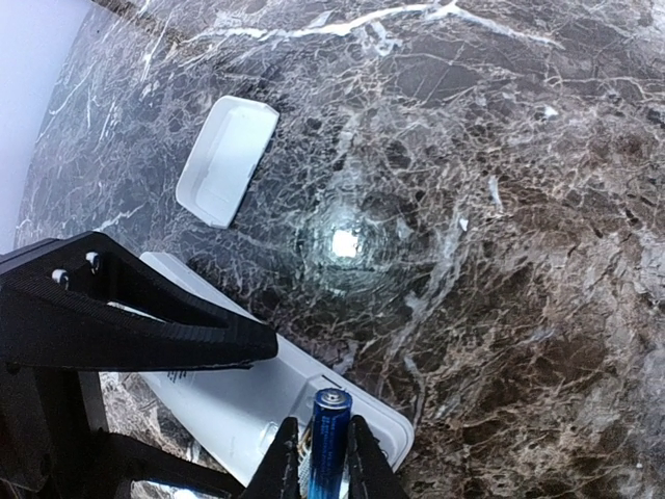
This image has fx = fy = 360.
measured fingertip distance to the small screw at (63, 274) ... 9 cm
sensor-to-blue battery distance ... 8 cm
